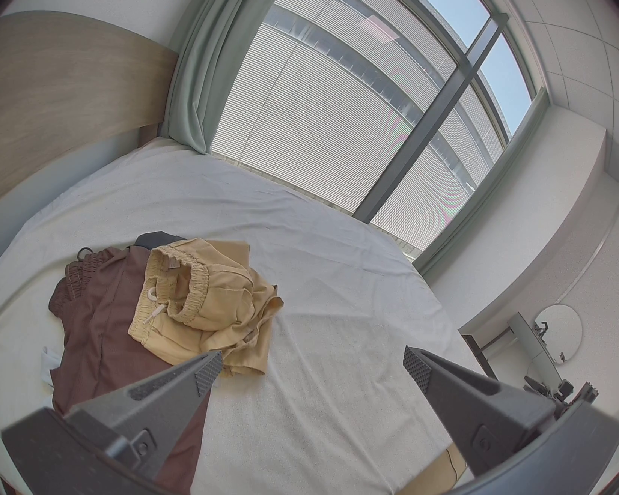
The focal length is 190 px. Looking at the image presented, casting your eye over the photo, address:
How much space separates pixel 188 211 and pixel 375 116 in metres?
1.355

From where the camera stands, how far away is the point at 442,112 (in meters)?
1.119

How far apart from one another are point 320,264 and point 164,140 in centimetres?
105.1

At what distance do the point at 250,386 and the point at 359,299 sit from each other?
0.489 metres

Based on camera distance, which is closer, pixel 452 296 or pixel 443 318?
pixel 443 318

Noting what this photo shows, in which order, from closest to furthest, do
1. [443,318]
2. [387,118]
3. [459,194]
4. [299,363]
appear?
[299,363] < [443,318] < [387,118] < [459,194]

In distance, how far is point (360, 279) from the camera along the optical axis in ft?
2.666

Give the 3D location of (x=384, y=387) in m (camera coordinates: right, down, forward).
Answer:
(0.205, 0.379, 0.431)

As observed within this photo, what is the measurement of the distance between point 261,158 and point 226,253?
1016mm

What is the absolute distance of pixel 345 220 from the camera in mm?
1358

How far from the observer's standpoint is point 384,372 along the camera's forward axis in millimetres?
472

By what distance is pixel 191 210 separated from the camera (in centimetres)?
56.5

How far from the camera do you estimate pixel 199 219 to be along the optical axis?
1.817ft

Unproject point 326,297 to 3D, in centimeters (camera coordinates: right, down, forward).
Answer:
(5.5, 15.8, 60.5)

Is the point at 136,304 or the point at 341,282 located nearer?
the point at 136,304

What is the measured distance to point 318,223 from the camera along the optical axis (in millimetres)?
1050

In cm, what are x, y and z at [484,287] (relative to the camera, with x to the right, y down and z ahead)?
(170.6, 37.3, 146.3)

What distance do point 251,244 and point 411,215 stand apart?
1.615 m

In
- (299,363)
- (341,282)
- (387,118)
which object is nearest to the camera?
(299,363)

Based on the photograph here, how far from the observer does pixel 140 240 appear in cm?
33.9

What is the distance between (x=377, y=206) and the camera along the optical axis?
1553 mm

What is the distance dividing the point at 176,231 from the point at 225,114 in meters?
0.916

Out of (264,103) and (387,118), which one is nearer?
(264,103)
